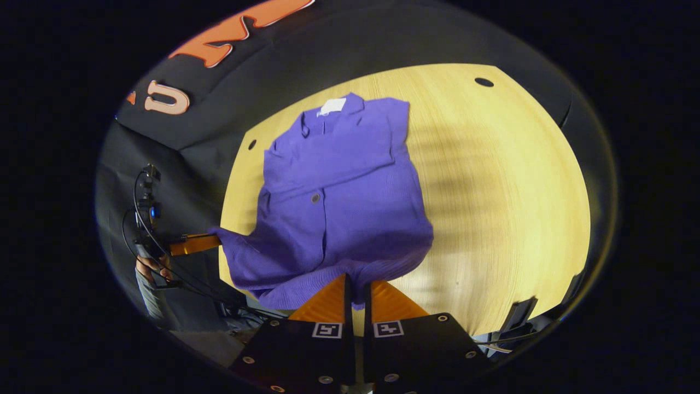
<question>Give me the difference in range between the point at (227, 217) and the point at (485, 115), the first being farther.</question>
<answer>0.296 metres.</answer>
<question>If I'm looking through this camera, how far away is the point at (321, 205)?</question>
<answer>0.324 metres.</answer>
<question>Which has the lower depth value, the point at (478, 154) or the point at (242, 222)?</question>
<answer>The point at (478, 154).</answer>
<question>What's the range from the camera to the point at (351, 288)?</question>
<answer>0.128 metres.</answer>
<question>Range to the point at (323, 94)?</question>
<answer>0.484 metres.</answer>
